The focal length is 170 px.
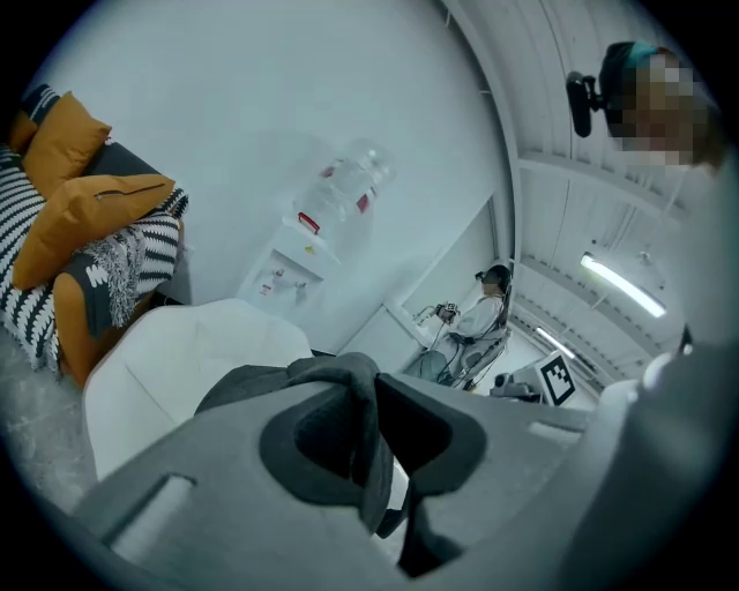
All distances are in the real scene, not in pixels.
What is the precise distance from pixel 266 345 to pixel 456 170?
5.606 ft

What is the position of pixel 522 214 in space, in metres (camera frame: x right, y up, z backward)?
(2.000, 1.026, -1.731)

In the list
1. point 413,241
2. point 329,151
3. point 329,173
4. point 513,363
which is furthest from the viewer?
point 513,363

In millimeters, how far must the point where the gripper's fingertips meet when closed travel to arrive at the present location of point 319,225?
675

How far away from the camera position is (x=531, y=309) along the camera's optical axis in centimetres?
332.8

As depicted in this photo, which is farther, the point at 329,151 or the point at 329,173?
the point at 329,151

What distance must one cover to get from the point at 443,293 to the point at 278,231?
218.2 cm

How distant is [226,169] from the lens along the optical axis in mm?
541

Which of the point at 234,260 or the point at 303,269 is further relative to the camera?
the point at 234,260

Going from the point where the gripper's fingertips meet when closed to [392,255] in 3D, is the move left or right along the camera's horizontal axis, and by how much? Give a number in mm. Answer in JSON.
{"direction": "right", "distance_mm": 162}

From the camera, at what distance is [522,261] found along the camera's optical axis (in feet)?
8.048

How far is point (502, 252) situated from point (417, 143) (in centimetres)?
255.2

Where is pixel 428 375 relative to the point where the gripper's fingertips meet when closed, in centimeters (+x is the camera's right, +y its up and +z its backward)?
(42.2, -54.9, -104.3)

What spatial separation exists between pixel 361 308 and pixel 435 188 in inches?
43.37

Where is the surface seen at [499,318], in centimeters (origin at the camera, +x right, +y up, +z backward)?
(84.9, -16.7, -98.1)

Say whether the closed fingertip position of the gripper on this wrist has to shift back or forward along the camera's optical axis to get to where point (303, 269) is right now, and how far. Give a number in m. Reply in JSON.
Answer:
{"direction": "forward", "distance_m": 0.557}

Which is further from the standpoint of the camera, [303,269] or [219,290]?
[219,290]

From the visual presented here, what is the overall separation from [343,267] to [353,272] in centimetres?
9.6

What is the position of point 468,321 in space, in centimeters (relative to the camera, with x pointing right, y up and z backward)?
(65.0, -19.1, -105.1)

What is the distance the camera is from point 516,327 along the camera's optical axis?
4267 mm

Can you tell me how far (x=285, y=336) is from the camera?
0.637 meters

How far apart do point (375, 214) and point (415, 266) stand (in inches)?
24.29

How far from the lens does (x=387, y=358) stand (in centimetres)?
127.7

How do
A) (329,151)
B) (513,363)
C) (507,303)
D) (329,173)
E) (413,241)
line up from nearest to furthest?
(329,173)
(329,151)
(507,303)
(413,241)
(513,363)

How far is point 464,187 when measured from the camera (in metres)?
1.292

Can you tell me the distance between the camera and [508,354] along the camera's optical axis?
162.68 inches

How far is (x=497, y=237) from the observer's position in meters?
2.304
